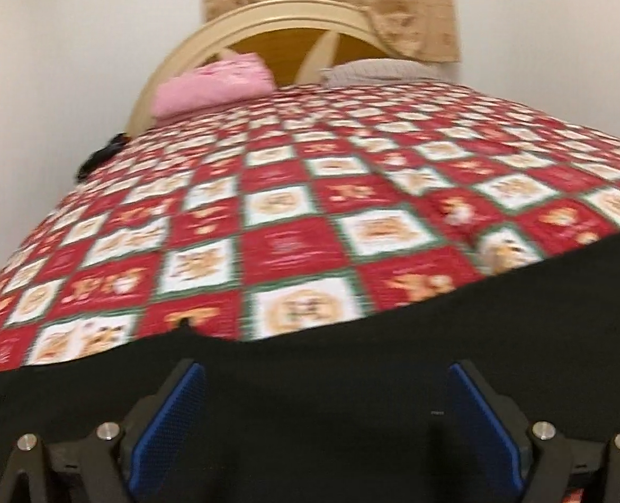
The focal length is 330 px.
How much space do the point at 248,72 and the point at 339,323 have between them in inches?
52.66

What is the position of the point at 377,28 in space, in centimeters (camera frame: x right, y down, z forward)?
(33.8, -118.7, 139.0)

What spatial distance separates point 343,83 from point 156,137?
81.9cm

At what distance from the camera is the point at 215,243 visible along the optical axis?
313mm

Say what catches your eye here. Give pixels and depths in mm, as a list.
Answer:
- red patchwork quilt (291, 250): 281 mm
- black pants (333, 388): 152 mm

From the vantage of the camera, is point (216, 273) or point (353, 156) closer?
point (216, 273)

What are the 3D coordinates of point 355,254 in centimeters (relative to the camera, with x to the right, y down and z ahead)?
(3.7, 0.2, 26.6)

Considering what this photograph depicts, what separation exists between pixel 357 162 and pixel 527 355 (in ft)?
1.167

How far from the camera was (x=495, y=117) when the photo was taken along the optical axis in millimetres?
647

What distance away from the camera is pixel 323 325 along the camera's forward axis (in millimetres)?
196

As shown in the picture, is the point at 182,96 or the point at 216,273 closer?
the point at 216,273

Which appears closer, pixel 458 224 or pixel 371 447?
pixel 371 447

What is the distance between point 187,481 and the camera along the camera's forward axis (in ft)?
0.387

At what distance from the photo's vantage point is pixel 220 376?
16.7 cm

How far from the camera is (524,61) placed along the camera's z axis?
1362mm

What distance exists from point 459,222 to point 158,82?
1.681 metres

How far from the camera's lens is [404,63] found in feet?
4.394

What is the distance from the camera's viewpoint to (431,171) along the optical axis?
1.278 ft
